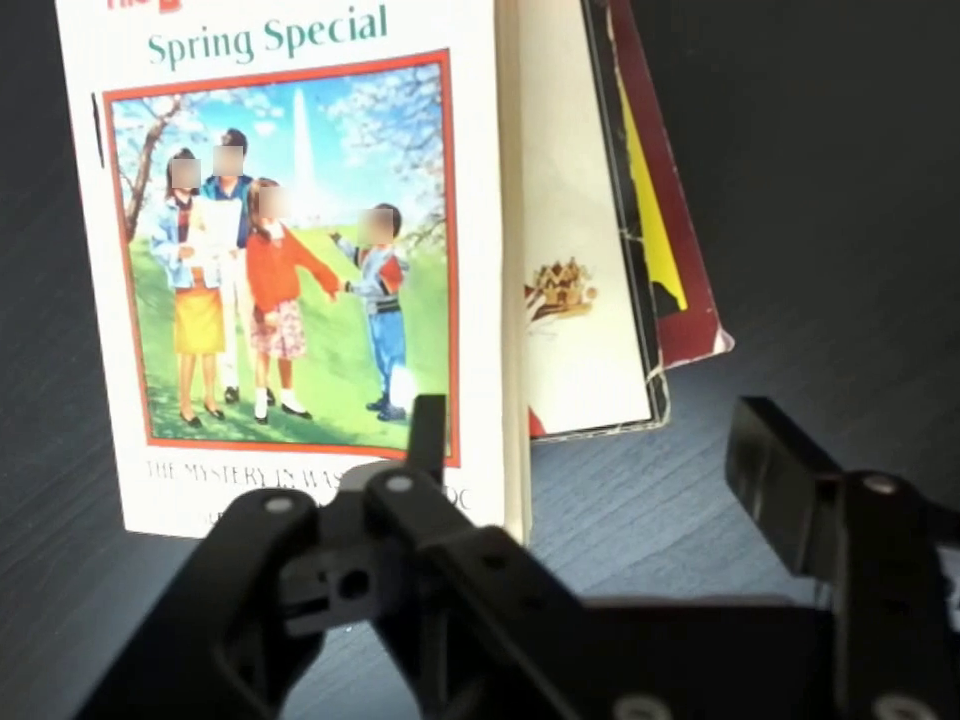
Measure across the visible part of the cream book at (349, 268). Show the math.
Real size ≈ 14.8 cm
Edges: (92, 273), (523, 265)
Apparent size = √((523 - 92)² + (273 - 265)²) = 431 px
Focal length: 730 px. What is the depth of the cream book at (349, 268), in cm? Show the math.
Distance = focal length · real size / apparent size = 730 · 14.8 / 431 = 25.1 cm
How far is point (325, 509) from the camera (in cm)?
12.3
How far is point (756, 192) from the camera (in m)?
0.235
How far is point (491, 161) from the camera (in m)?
0.218
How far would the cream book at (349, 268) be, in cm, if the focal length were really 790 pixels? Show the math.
Distance = focal length · real size / apparent size = 790 · 14.8 / 431 = 27.1 cm
